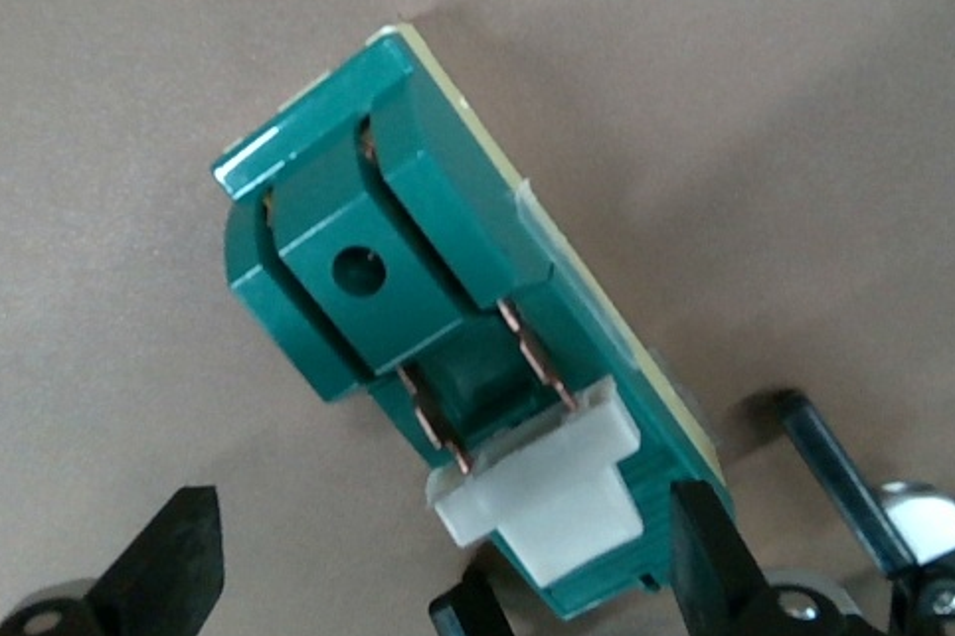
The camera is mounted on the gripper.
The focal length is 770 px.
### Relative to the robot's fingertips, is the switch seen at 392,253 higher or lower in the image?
Higher.

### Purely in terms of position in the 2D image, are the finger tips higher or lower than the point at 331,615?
Higher.

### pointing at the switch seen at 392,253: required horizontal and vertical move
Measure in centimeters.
Left: 0.6 centimeters and up: 5.9 centimeters.

